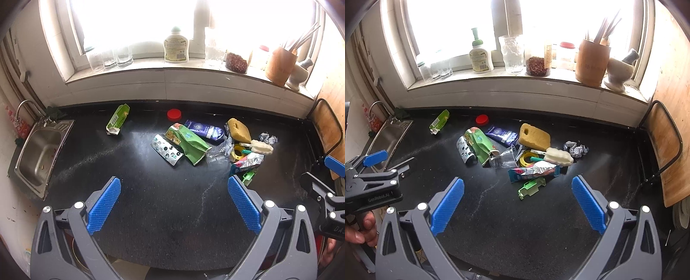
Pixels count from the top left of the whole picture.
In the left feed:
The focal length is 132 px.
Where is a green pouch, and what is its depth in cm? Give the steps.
Pixel: (190, 143)
Edge pixels: (170, 126), (203, 157)
Apparent span = sqrt((203 - 170)^2 + (157 - 126)^2) = 45 px
Physical span: about 12.2 cm
Depth = focal length * physical span / apparent span = 132 * 12.2 / 45 = 35.8 cm
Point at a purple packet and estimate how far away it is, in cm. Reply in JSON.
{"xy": [205, 130], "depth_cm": 40.4}
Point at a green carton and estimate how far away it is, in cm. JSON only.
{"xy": [118, 121], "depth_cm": 42.7}
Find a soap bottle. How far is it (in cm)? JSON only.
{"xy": [176, 46], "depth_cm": 31.6}
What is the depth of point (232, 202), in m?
0.293
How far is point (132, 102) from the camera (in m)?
0.466
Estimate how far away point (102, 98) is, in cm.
46.4
